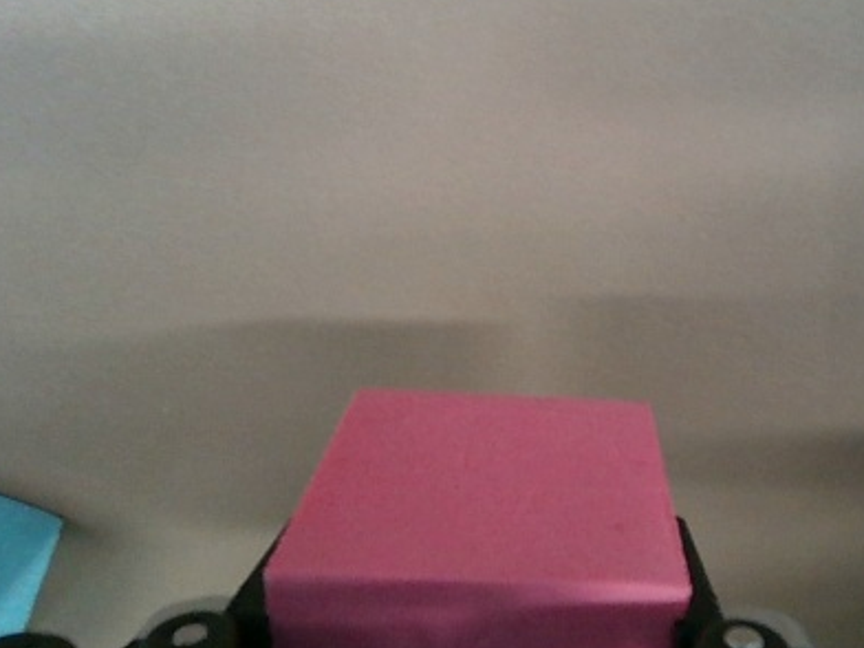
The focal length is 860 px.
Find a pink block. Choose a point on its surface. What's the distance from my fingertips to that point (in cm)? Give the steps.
Where the fingertips would meet: pixel (488, 581), depth: about 16.4 cm
Pink block: pixel (479, 591), depth: about 11.7 cm
Forward = object depth - fingertip depth = 11.7 - 16.4 = -4.7 cm
Right of the fingertips: about 0.2 cm
Down from the fingertips: about -1.6 cm
Distance = sqrt(forward^2 + right^2 + down^2) = sqrt((-4.7)^2 + 0.2^2 + (-1.6)^2) = 5.0 cm
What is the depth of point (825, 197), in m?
0.232
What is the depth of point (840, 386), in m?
0.253
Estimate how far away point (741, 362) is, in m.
0.249
